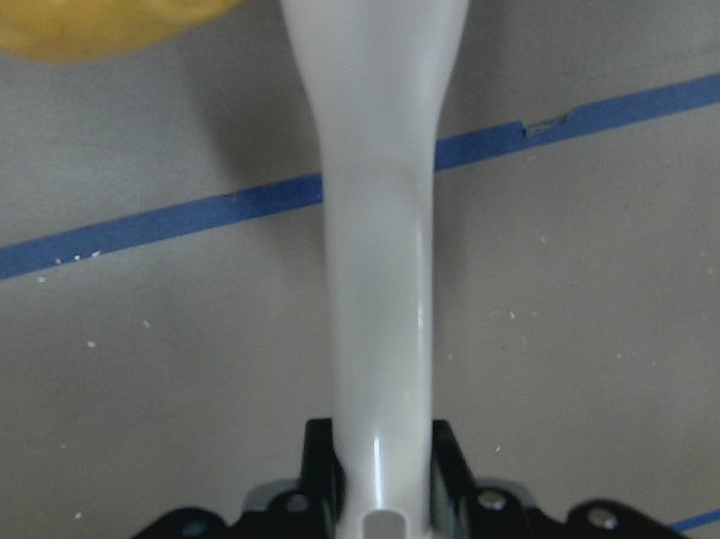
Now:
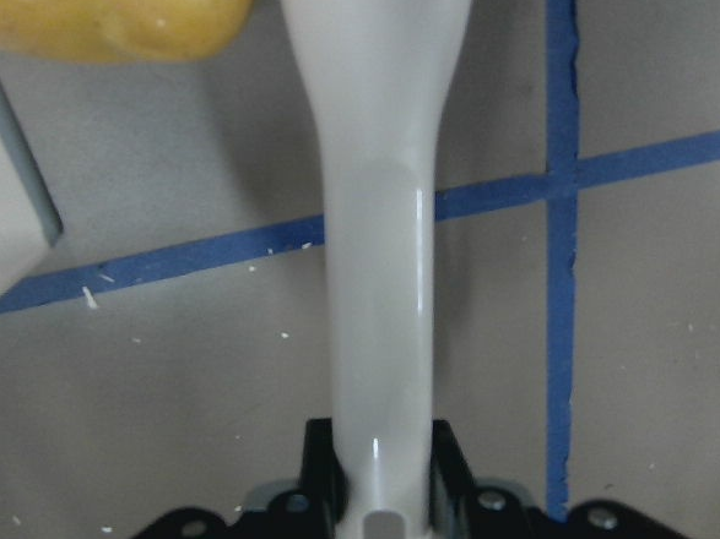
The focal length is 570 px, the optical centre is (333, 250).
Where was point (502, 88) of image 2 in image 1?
[273, 89]
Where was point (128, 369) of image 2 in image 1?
out of view
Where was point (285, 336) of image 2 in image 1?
[93, 344]
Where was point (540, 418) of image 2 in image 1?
hidden
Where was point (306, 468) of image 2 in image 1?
on the gripper
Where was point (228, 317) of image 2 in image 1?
[29, 329]
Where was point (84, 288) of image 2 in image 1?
out of view
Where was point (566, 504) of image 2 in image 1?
hidden
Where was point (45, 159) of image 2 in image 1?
out of view
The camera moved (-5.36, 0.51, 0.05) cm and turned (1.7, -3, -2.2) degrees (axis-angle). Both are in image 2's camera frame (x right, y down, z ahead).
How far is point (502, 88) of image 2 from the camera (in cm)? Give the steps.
Match in image 1: (273, 89)
Lens distortion: small
Without the rotation = (273, 89) rotated by (-1.7, 3, 2.2) degrees = (309, 106)
Parallax in x = 309 - 502 = -193 px
Pixels from centre = 309 - 333 = -24 px
Depth = (focal length × move right - pixels from centre × move ahead) / parallax = (570 × (-5.36) - (-24) × 0.05) / (-193) = (-3055.2 - (-1.2)) / (-193) = -3054 / (-193) = 15.8 cm
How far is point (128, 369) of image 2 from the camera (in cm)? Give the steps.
Match in image 1: out of view, so can't triangulate
Estimated depth ≈ 18.8 cm
